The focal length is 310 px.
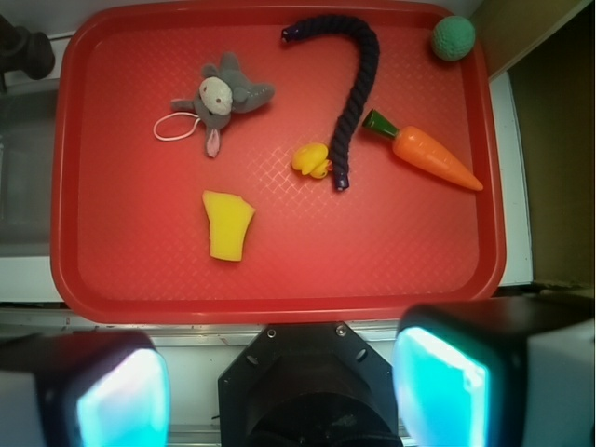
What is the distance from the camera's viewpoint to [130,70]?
0.30m

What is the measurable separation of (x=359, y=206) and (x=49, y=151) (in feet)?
1.05

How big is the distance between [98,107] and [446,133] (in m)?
0.34

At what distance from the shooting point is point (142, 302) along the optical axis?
0.29m

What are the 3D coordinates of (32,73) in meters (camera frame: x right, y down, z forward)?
(-0.262, -0.162, 0.291)

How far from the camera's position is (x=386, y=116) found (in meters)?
0.29

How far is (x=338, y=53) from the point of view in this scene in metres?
0.30

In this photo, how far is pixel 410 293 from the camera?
0.941ft

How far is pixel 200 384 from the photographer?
28.5 cm

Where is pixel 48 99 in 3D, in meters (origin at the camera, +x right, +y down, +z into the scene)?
(-0.248, -0.136, 0.303)

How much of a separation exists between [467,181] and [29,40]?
0.45 metres

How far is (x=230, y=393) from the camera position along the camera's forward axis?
265 millimetres

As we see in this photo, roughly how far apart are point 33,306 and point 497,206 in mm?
470

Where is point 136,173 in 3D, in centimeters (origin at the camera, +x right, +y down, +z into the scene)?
(-14.1, -5.2, 29.2)

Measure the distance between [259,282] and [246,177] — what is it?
10.0cm

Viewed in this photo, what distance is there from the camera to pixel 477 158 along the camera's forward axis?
28.8 centimetres

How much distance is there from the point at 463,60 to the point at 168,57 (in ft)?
0.97

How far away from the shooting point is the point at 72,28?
29.8 cm
